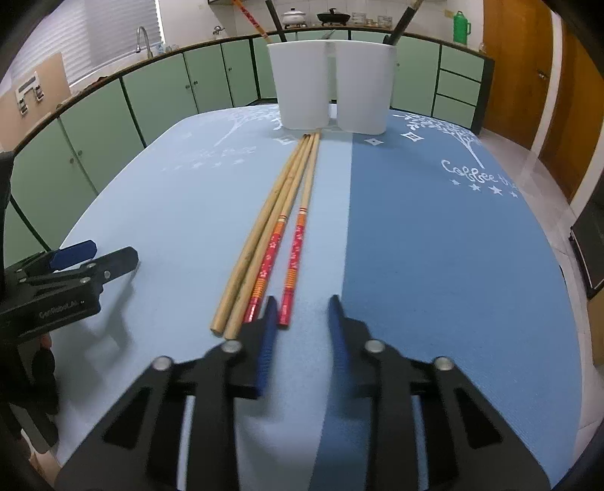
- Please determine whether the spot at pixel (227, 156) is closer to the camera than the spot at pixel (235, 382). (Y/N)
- N
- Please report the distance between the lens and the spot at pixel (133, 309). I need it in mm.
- Approximately 129 mm
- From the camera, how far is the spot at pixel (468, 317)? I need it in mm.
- Approximately 110 mm
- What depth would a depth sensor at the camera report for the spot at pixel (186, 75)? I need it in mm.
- Approximately 1107 mm
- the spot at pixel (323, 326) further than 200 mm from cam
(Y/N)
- N
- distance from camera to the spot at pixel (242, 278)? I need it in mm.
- Approximately 139 mm
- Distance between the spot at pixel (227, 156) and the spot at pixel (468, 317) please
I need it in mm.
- Approximately 277 mm
